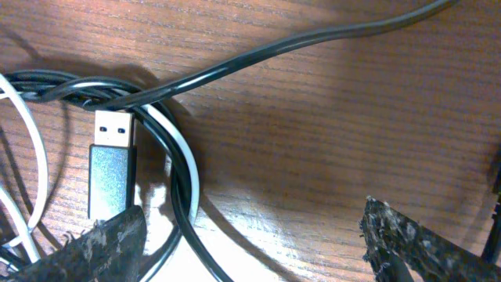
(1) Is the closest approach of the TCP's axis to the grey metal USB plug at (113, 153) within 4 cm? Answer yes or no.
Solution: No.
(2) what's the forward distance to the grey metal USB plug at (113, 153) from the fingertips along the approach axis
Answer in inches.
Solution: 0.5 in.
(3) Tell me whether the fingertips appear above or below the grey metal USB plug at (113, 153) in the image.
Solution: Below.
